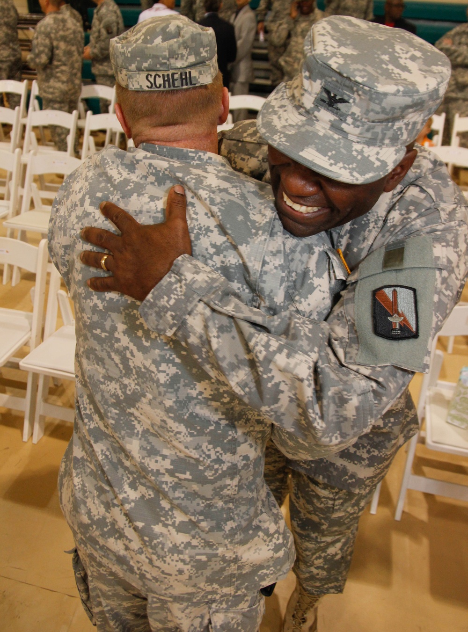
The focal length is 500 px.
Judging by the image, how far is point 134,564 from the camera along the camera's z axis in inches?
42.6

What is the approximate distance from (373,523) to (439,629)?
0.52 meters

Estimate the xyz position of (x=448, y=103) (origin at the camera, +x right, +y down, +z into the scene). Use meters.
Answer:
(2.61, -2.59, 6.09)

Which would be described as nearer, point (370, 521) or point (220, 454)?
point (220, 454)

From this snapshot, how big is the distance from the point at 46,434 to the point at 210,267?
2.29 meters

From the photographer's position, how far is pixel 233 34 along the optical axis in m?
5.80

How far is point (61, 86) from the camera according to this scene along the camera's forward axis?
18.7 feet

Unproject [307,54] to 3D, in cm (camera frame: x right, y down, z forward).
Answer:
(13, -47, 89)

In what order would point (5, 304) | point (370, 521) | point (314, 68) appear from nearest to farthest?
point (314, 68), point (370, 521), point (5, 304)

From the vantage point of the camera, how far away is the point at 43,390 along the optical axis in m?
2.75

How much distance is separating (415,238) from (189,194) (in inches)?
17.4

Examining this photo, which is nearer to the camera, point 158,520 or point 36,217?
point 158,520

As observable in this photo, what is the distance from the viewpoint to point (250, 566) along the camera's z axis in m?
1.12

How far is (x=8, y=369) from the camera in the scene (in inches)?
128

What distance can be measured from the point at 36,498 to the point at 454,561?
1.98m

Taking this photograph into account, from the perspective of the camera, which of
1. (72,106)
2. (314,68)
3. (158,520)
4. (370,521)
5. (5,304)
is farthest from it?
(72,106)

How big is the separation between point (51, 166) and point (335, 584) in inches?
135

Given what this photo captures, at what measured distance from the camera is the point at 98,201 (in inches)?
37.1

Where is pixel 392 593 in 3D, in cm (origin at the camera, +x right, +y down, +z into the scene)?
(67, 118, 211)

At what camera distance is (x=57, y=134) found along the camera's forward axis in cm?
567

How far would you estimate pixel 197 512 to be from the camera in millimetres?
1057

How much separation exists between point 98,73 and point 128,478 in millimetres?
6819

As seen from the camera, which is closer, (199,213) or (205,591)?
(199,213)
